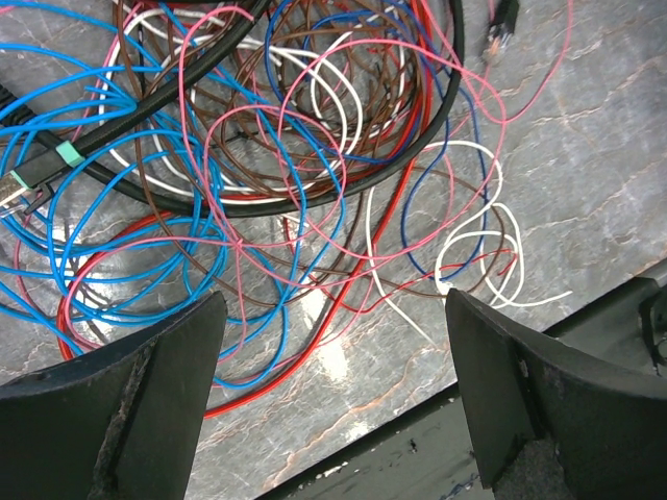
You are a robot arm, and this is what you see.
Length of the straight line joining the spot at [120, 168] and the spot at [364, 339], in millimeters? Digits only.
151

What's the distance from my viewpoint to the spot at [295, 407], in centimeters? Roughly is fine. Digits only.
22

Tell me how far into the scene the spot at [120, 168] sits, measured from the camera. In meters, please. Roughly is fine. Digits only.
0.17

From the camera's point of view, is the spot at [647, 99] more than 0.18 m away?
yep

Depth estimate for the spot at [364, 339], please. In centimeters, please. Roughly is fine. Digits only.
23

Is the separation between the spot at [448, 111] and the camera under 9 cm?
nope

